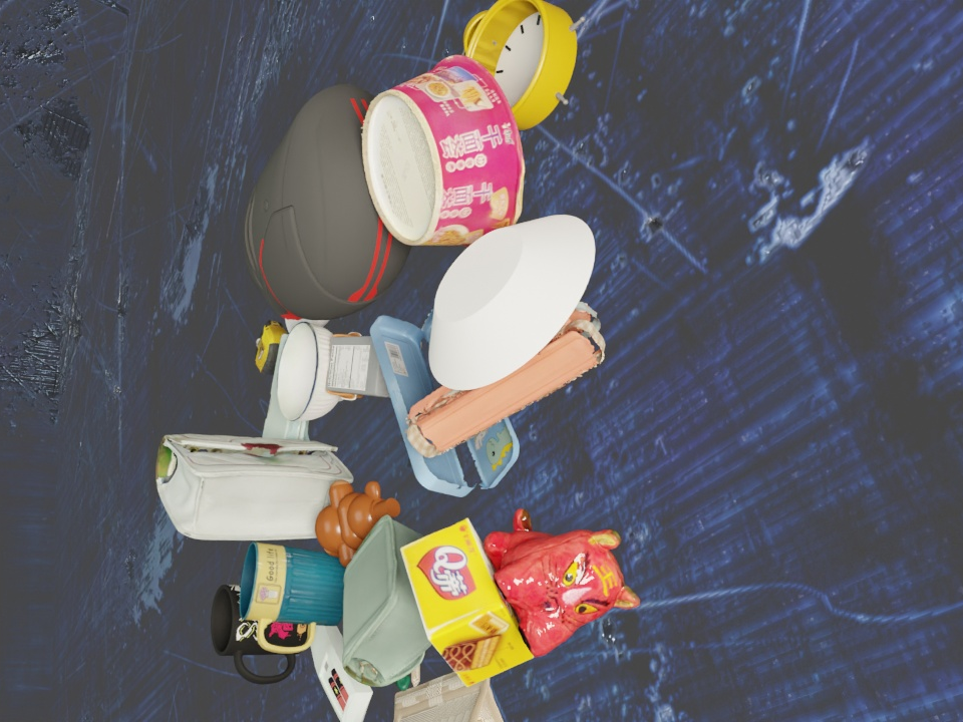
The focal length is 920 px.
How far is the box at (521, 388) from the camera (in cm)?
73.9
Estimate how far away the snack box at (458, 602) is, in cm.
72.2
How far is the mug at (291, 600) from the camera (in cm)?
101.0
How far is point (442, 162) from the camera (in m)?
0.793
